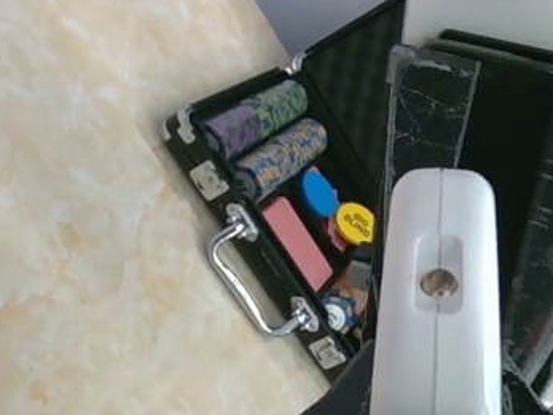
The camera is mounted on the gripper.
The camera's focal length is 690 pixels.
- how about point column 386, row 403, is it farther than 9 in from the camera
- no
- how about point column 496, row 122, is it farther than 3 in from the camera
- yes
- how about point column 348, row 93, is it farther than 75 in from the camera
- no
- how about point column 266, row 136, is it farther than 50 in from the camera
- no
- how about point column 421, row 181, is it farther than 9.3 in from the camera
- no
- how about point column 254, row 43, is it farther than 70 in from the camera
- no
